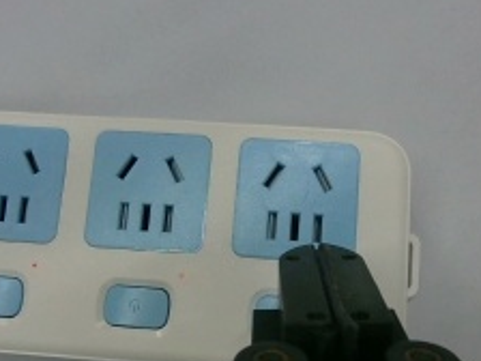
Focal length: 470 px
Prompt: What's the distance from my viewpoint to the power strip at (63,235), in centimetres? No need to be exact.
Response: Maybe 13 cm.

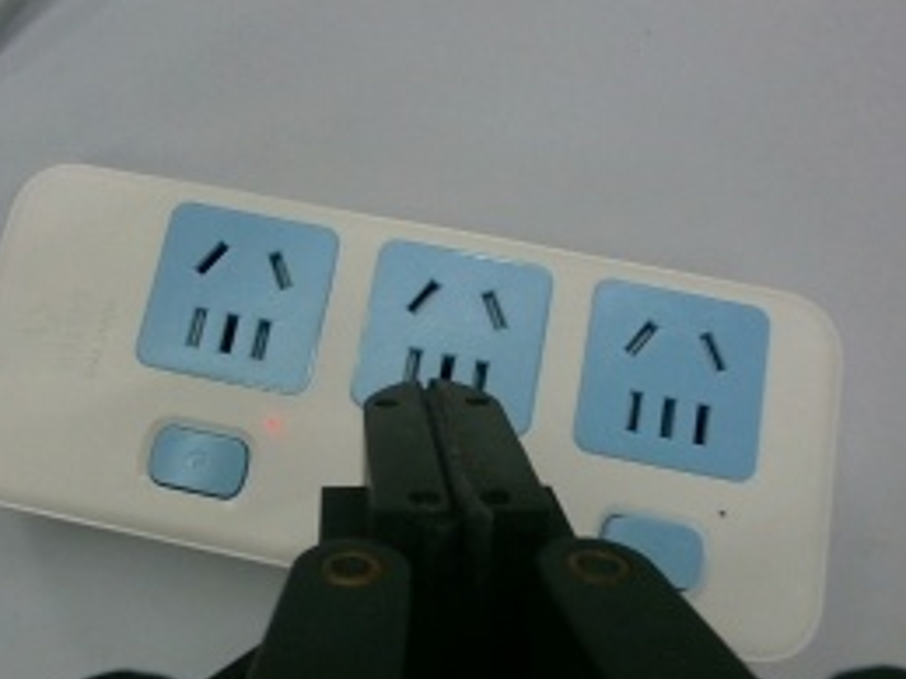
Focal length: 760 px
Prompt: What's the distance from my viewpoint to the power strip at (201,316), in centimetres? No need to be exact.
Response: Maybe 15 cm.

